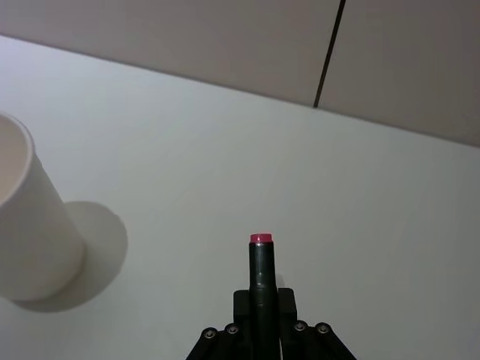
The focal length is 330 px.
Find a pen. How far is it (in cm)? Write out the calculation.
Pixel: (263, 268)
Edges: (250, 301), (277, 299)
Size in pixels = sqrt((277 - 250)^2 + (301 - 299)^2) = 27 px
True size ≈ 1.3 cm
Distance from the camera = focal length * true size / size in pixels = 330 * 1.3 / 27 = 15.9 cm
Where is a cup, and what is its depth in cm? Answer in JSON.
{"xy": [22, 236], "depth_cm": 18.7}
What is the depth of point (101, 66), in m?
0.39
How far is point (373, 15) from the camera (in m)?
0.28
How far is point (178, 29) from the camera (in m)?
0.34
